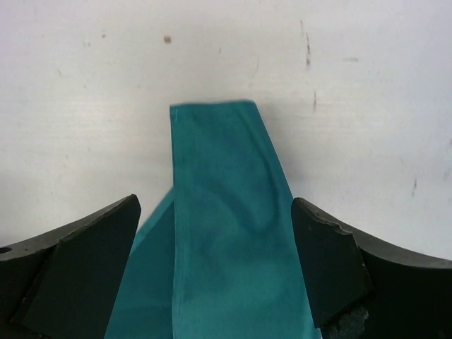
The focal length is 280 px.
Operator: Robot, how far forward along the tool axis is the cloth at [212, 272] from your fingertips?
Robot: Looks like 0.3 in.
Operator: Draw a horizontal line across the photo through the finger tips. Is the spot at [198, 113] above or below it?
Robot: The spot at [198, 113] appears above the finger tips in the photo.
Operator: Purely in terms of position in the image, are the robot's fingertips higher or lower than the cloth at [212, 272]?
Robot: The robot's fingertips are higher in the image.
